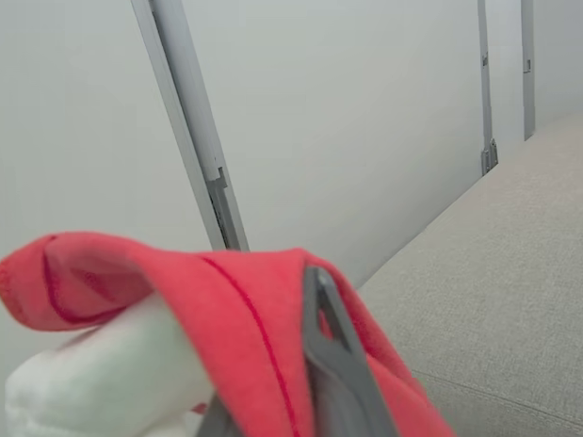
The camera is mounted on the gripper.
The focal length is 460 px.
- What is the true 3D distance from the spot at (115, 180) to the spot at (470, 20), in cm?
= 120.6
- Is the spot at (551, 82) farther from the camera than the spot at (255, 36)? Reply YES or NO.
= YES
- Am I right that the spot at (353, 253) is closer to the camera than the spot at (265, 342), or not? Reply YES or NO.
= NO
- How far is it from the spot at (239, 11) over to the spot at (255, 36), in cm?
= 4.5
- quick check: the spot at (470, 20) or the spot at (239, 11) closer to cam?
= spot at (239, 11)
- Give me the range from the camera to the spot at (115, 180). Give it in cm.
= 61.9
